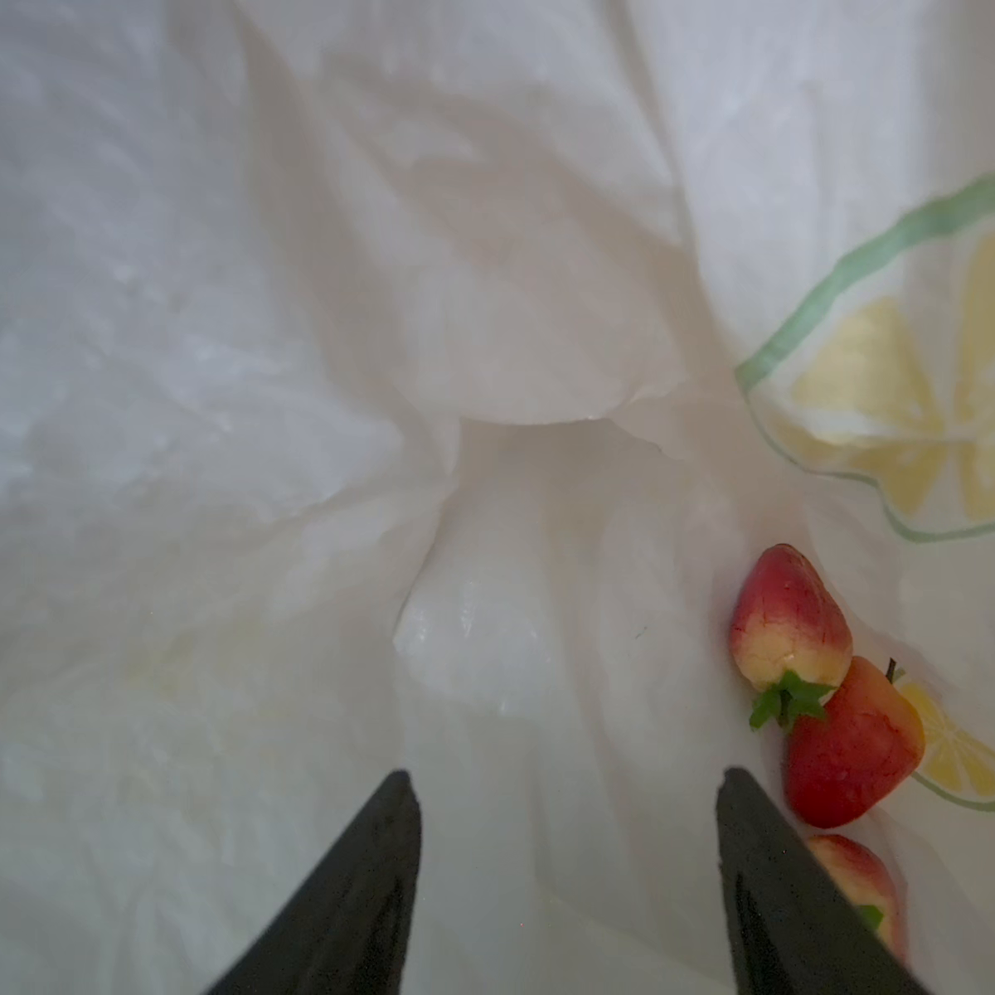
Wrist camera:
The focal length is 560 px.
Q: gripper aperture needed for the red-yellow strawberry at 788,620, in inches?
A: 2.2 inches.
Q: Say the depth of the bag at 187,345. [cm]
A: 19.6 centimetres.
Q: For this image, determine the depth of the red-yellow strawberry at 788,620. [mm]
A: 260 millimetres.
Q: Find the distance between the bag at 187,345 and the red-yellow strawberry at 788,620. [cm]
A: 26.7 centimetres.
